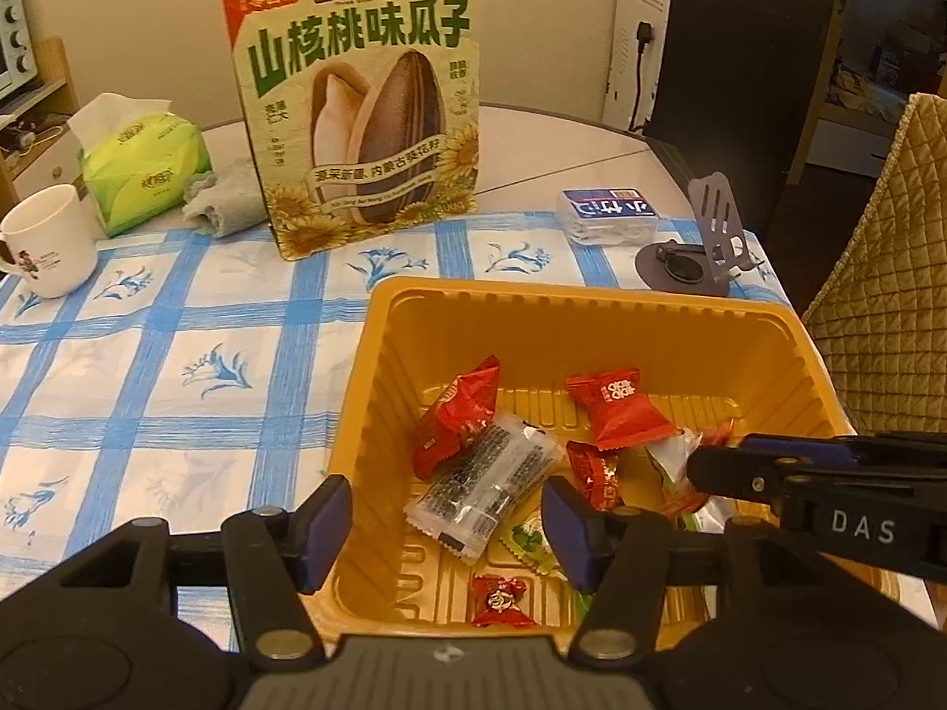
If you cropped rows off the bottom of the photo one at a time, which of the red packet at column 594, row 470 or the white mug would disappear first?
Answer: The red packet
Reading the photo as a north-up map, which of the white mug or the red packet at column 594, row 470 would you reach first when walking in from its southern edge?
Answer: The red packet
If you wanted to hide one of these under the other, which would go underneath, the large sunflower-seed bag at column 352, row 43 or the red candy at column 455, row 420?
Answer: The red candy
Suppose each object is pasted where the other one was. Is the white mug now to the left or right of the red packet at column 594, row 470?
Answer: Right
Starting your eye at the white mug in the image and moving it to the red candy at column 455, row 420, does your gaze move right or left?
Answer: Right
